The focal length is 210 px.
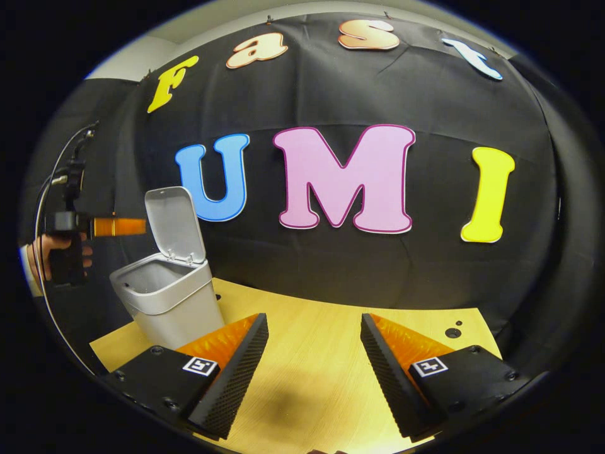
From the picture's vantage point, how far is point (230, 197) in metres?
0.61

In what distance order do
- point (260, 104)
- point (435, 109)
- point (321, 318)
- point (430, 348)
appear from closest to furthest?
point (430, 348), point (435, 109), point (260, 104), point (321, 318)

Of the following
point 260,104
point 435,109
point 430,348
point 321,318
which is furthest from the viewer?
point 321,318

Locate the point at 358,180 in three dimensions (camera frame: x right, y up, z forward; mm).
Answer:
(134, 129, 457)

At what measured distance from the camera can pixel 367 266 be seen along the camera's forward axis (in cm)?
53.5

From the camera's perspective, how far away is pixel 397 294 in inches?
21.05

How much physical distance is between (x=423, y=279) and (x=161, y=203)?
72.3 cm

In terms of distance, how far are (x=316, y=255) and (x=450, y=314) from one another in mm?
517

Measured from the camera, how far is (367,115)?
0.40 m

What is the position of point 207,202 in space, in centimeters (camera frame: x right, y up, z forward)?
(-33.9, 9.9, 65.1)

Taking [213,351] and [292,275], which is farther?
[292,275]

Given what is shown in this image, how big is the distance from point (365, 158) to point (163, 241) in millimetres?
555

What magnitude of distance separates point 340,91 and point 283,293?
76.9cm

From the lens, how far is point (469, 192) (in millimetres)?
358

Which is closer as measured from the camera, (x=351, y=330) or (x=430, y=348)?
(x=430, y=348)

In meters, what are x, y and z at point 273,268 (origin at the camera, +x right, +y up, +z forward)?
(-0.098, -0.160, 0.661)

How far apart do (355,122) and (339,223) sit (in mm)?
296

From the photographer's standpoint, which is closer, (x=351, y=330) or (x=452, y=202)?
(x=452, y=202)

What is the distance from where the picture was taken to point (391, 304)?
0.56 m

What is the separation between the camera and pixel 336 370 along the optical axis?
1.186 feet

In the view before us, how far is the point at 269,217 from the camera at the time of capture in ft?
1.94

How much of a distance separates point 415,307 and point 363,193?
449 mm

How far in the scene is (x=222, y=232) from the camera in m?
0.68
